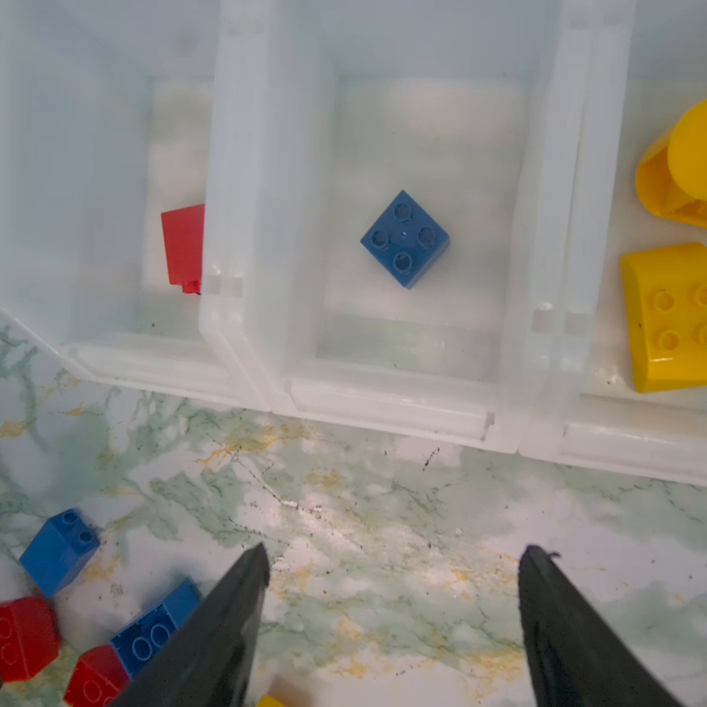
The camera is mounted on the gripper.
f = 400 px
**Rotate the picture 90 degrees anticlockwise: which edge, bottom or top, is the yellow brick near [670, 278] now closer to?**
top

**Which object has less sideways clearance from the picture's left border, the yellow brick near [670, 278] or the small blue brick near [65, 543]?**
the small blue brick

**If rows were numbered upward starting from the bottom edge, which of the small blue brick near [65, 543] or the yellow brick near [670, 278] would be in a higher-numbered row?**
the yellow brick

